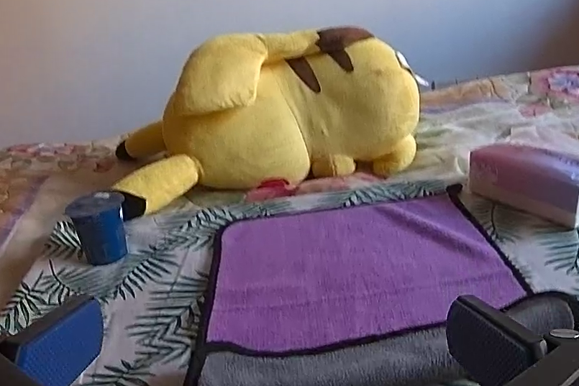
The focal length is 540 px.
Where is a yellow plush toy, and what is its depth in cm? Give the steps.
Location: (259, 108)
Endpoints: (249, 35), (273, 179)
Apparent span = sqrt((273 - 249)^2 + (179 - 35)^2) = 146 px
True span ≈ 21.4 cm
Distance from the camera = focal length * true span / apparent span = 540 * 21.4 / 146 = 79.2 cm
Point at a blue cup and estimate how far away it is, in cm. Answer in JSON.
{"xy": [95, 216], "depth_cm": 55.2}
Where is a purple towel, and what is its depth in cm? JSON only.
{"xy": [323, 306], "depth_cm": 45.6}
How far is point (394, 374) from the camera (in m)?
0.351
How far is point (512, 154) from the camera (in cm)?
58.1
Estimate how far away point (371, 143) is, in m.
0.783
